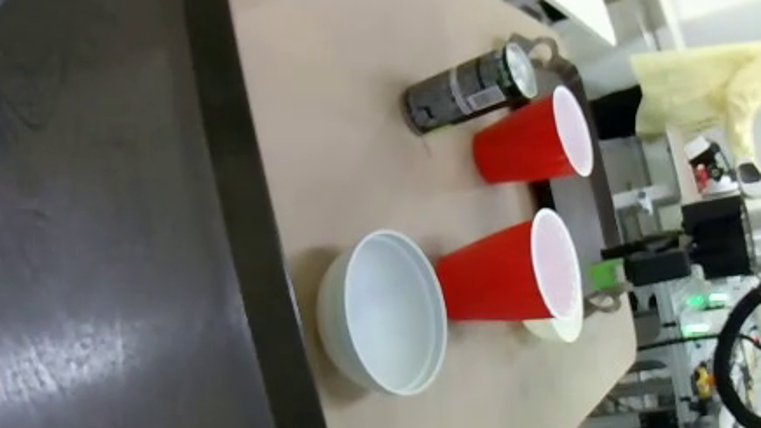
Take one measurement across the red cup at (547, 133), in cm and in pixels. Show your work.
Physical size ≈ 11.7 cm
Edge pixels: (474, 141), (588, 129)
Apparent size = sqrt((588 - 474)^2 + (141 - 129)^2) = 115 px
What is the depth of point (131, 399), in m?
0.304
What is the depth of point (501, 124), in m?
0.609
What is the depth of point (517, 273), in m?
0.479
